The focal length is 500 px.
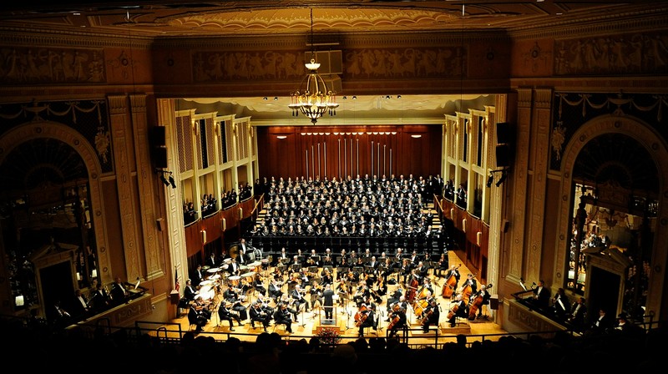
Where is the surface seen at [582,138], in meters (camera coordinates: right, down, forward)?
(4.82, -0.93, 9.70)

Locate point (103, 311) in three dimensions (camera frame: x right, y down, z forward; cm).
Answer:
(-485, 263, 1055)

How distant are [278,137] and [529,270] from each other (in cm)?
1476

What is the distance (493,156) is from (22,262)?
11.5 meters

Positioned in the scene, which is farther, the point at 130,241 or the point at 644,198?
the point at 130,241

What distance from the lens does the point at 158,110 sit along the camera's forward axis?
1198cm

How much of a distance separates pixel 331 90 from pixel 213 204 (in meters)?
7.64

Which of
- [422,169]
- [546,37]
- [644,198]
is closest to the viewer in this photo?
[644,198]

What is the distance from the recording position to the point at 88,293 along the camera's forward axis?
10.8 metres

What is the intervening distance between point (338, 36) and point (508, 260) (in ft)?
21.5

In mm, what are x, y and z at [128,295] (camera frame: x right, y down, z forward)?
(-4601, 2436, 11180)

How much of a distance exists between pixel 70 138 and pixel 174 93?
2.57m

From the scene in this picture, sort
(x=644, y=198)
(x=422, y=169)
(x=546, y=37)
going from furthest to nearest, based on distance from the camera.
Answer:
(x=422, y=169) → (x=546, y=37) → (x=644, y=198)

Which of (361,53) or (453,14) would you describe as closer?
(453,14)

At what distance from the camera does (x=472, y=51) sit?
36.9ft

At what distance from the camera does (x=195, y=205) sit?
16.0 metres

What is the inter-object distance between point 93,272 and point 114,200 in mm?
1633

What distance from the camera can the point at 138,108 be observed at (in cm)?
1152

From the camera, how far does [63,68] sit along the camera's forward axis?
33.3 feet

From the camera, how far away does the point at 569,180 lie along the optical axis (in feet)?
33.0

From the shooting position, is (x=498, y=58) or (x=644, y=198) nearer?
(x=644, y=198)

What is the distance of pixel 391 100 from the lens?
19.1 meters

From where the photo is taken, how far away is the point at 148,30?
34.0ft
